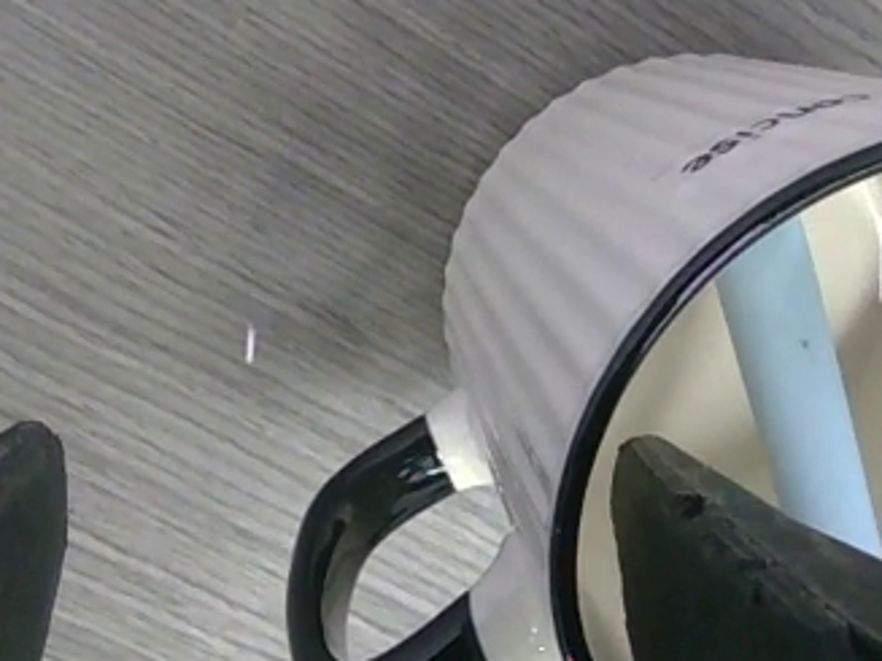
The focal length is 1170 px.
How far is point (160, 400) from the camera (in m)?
0.213
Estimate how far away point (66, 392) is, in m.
0.212
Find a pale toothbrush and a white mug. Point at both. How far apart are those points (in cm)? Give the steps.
Pale toothbrush: pixel (805, 395), depth: about 15.1 cm
White mug: pixel (616, 203), depth: about 13.8 cm
Offset across the image: about 3.6 cm
Depth offset = 15.1 - 13.8 = 1.3 cm
Distance = sqrt(offset across the image^2 + depth offset^2) = sqrt(3.6^2 + 1.3^2) = 3.8 cm
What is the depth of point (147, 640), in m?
0.228
